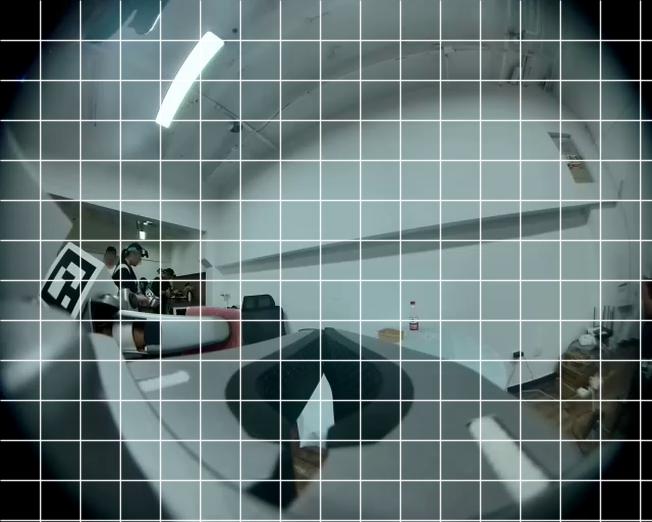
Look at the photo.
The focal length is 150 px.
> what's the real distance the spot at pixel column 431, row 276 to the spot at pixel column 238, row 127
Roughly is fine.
Approximately 2.9 m.
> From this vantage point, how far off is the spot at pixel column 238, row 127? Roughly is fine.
Approximately 1.5 m.
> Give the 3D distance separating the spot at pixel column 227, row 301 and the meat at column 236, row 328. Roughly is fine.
Approximately 3.1 m.
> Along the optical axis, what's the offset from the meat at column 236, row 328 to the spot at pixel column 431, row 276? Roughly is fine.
Approximately 1.0 m.
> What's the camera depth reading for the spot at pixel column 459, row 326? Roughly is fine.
Approximately 0.9 m.
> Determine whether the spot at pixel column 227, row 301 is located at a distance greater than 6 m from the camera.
Nope.
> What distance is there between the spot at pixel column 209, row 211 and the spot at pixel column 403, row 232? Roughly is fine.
Approximately 3.5 m.
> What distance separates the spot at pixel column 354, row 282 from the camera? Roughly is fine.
Approximately 1.4 m.
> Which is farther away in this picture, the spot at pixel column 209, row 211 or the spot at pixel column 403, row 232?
The spot at pixel column 209, row 211.
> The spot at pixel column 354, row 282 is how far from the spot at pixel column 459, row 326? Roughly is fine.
Approximately 1.0 m.
